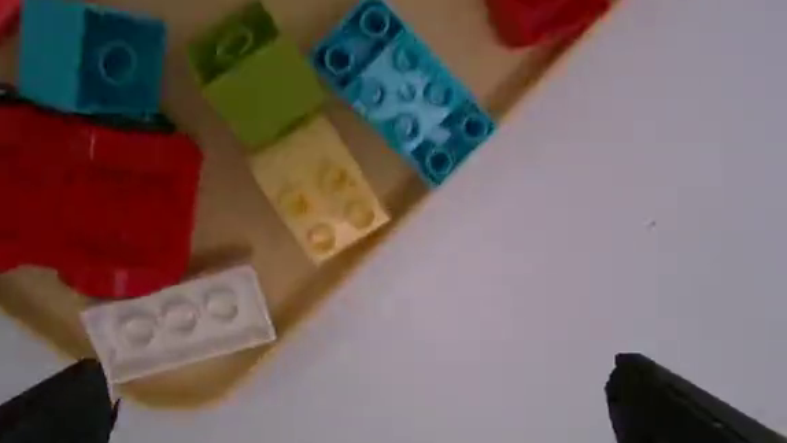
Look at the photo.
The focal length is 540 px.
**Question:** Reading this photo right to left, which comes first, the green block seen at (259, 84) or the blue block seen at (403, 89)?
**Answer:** the blue block

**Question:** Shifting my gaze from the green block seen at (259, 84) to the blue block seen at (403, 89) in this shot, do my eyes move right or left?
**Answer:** right

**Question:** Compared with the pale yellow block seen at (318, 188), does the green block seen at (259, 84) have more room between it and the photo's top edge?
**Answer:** no

